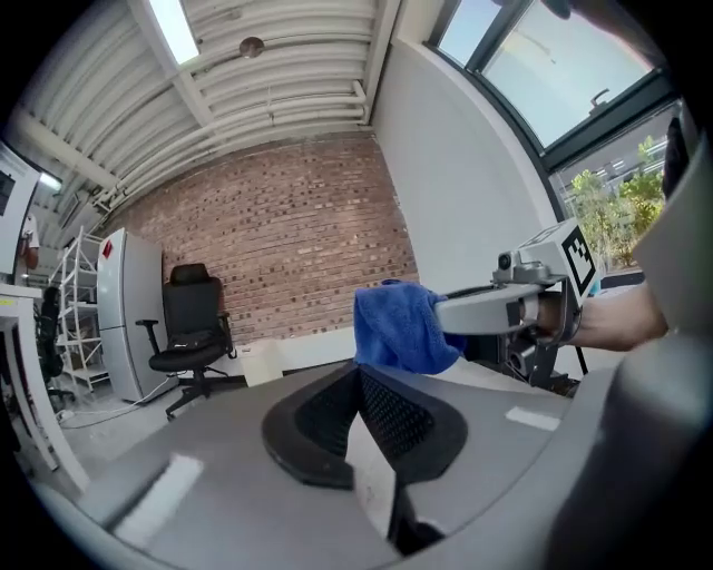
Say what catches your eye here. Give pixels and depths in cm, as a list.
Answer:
- cloth [400,325]: 12.8 cm

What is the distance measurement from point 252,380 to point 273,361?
191 mm

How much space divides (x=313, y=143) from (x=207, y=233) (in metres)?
1.509

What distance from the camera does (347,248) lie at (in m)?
1.496

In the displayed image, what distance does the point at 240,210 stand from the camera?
140.0cm

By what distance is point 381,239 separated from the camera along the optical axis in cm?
154.4

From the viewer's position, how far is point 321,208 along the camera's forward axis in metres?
1.500

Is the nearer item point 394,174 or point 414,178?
point 414,178

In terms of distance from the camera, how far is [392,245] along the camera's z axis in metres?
1.553

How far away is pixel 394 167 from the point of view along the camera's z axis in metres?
1.494

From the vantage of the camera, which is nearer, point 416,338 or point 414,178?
point 416,338

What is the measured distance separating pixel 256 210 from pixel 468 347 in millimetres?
1828

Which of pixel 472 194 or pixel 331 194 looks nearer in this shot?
pixel 472 194

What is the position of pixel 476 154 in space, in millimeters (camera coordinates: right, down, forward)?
(634, -671, 633)

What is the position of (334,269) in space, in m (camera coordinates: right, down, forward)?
(-0.177, -0.108, 1.466)

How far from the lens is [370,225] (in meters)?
1.543

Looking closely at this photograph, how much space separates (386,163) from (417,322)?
2063mm

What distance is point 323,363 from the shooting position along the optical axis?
131.9cm
